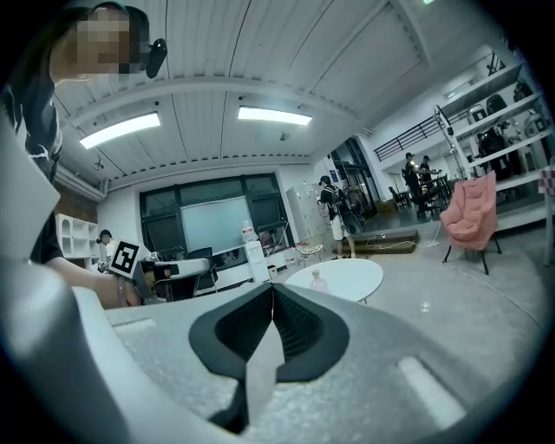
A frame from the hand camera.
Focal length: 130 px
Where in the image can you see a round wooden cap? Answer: I can't see the round wooden cap here.
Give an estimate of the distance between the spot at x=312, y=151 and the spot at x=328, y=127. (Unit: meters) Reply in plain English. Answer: The estimated distance from the spot at x=328, y=127 to the spot at x=312, y=151 is 0.96 metres.
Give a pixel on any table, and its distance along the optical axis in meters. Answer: x=347, y=277, 0.55 metres
